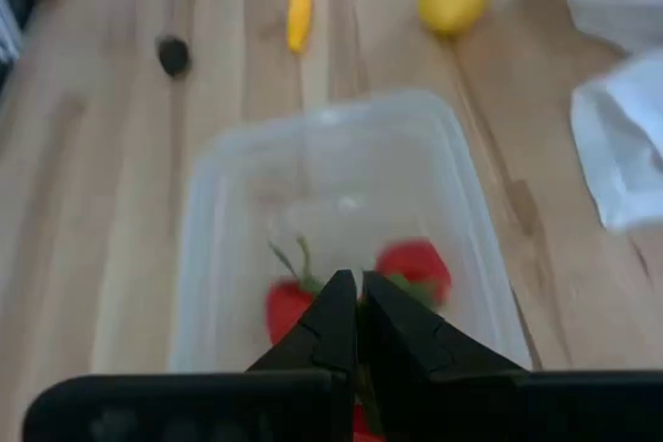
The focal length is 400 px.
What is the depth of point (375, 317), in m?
0.087
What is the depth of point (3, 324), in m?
0.240
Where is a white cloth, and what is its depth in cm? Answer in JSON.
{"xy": [646, 109], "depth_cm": 17.6}
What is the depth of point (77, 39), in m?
0.357
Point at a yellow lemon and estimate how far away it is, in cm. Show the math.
Pixel: (438, 19)
Edge pixels: (421, 17), (478, 17)
Size in pixels = 478 - 421 = 57 px
Physical size: about 3.3 cm
Distance = focal length * physical size / size in pixels = 400 * 3.3 / 57 = 23.2 cm
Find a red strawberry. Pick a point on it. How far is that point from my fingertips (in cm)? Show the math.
Where the fingertips would meet: pixel (368, 288), depth: about 10.9 cm
Red strawberry: pixel (409, 263), depth: about 15.9 cm
Forward = object depth - fingertip depth = 15.9 - 10.9 = 5.0 cm
Right of the fingertips: about 2.1 cm
Down from the fingertips: about -0.1 cm
Straight-line distance = sqrt(forward^2 + right^2 + down^2) = sqrt(5.0^2 + 2.1^2 + (-0.1)^2) = 5.4 cm
